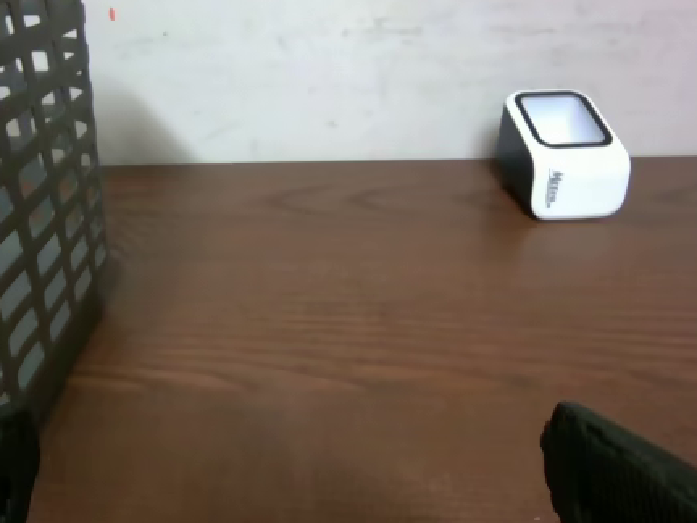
Q: What's the white barcode scanner's width?
A: Something like 116 mm.
